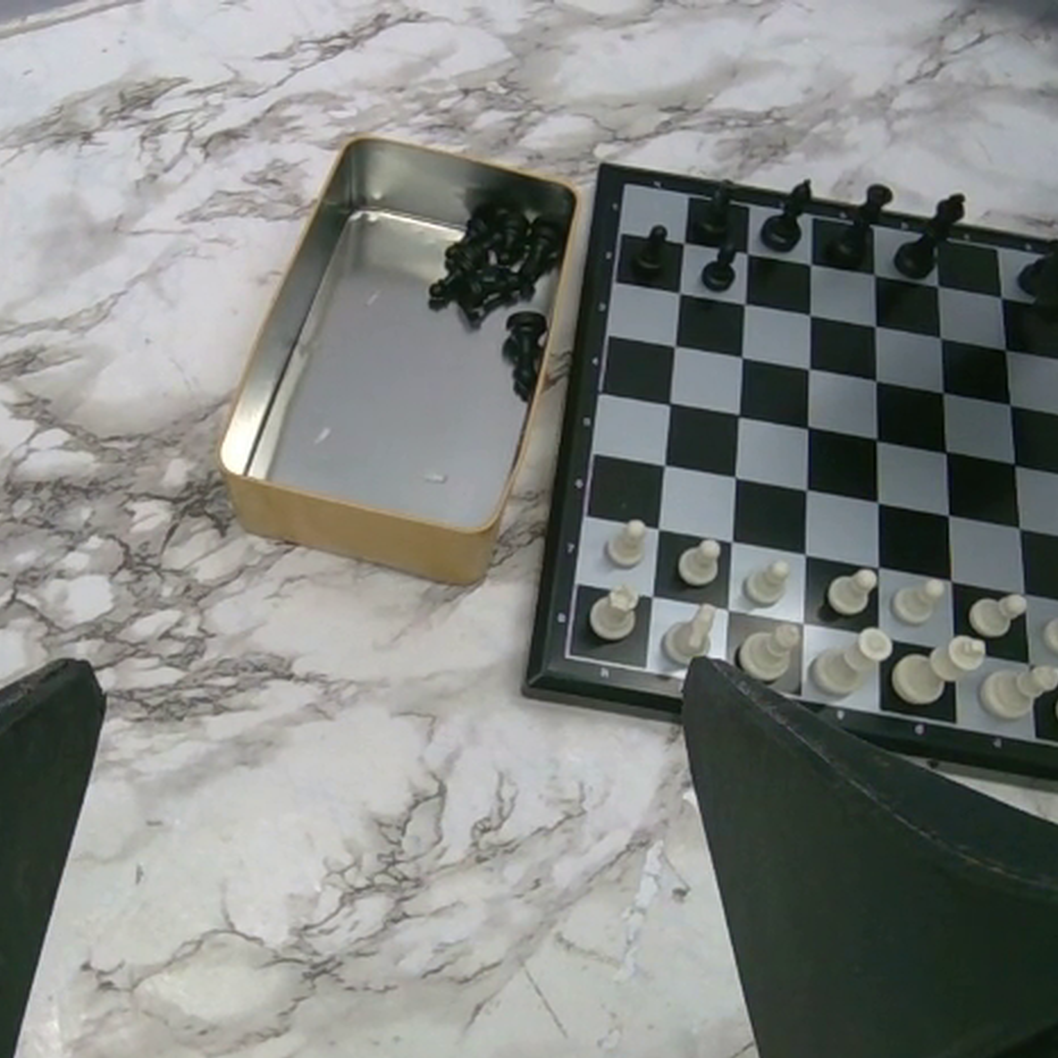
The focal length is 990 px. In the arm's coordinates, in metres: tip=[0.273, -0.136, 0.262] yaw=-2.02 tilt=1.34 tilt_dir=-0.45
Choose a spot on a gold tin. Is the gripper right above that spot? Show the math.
Gold tin: pixel (362, 518)
Going straight down, the gripper lands at: (392, 904)
Gap right in the image ~ -0.014 m
Gap up in the image ~ 0.139 m
Image right, in the arm's axes = (cos(yaw), sin(yaw)) = (cos(-2.02), sin(-2.02)) = (-0.434, -0.901)
Image up, in the arm's axes = (-sin(yaw), cos(yaw)) = (0.901, -0.434)
Move = gap right * image right + gap up * image up = -0.014 * (-0.434, -0.901) + 0.139 * (0.901, -0.434) = (0.131, -0.048) m
Target = tip + move = (0.273, -0.136) + (0.131, -0.048) = (0.404, -0.184) m
Distance to move = sqrt(0.131**2 + (-0.048)**2) = 0.140 m
Lined up (within 0.02 m)? 0.140 >= 0.02, so no
